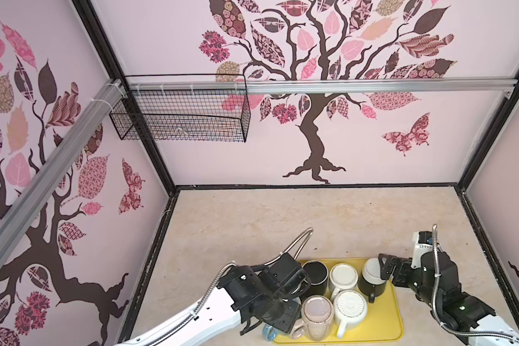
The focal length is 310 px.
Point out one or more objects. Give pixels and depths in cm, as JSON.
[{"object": "black wire basket", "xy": [150, 106], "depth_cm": 96.6}]
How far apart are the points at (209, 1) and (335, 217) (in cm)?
75.3
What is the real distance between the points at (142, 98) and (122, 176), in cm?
24.8
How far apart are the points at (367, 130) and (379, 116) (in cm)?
6.6
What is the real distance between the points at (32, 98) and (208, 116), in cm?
35.7
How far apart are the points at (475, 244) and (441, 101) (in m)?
0.503
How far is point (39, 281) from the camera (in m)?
0.656
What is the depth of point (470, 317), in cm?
57.3
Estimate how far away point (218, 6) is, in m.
0.788
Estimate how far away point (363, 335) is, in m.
0.850
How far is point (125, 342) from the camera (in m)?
0.428
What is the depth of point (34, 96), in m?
0.643
